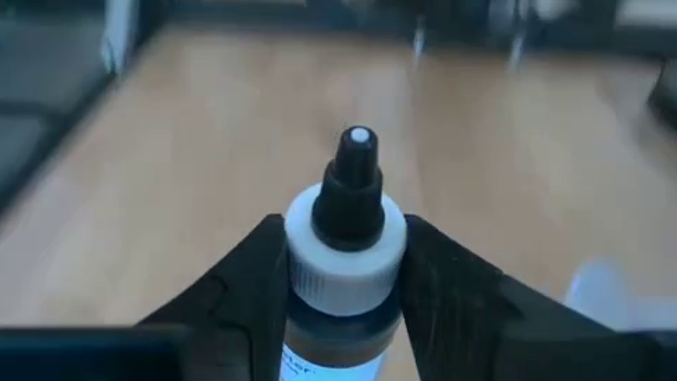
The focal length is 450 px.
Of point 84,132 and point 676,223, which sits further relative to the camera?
point 84,132

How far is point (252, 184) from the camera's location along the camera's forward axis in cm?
33.0

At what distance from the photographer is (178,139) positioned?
362 millimetres

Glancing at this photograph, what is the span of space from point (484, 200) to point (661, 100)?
228mm

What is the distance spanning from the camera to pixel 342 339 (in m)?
0.100

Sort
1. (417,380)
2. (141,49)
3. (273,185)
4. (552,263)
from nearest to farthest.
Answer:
(417,380), (552,263), (273,185), (141,49)

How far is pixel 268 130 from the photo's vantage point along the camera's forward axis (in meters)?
0.381

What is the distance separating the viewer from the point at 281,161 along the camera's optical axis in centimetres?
35.0

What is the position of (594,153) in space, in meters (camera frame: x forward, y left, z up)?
(0.386, -0.210, 0.031)

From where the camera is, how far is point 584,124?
16.44 inches

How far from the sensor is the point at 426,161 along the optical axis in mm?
362

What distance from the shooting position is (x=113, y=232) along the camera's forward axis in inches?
11.19

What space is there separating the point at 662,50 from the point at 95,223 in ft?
1.939

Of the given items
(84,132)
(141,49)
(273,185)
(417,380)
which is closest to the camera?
(417,380)

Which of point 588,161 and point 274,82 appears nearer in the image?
point 588,161

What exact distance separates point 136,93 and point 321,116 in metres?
0.179

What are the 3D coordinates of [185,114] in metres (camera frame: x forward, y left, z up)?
(0.391, 0.137, 0.068)

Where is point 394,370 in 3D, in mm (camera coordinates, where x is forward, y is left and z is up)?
(235, -28, -91)

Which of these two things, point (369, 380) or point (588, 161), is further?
point (588, 161)

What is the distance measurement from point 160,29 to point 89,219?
317 mm

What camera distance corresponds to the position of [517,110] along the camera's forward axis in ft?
1.409

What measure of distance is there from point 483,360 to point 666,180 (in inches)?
14.86

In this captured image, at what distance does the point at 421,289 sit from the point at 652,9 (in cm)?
68.5
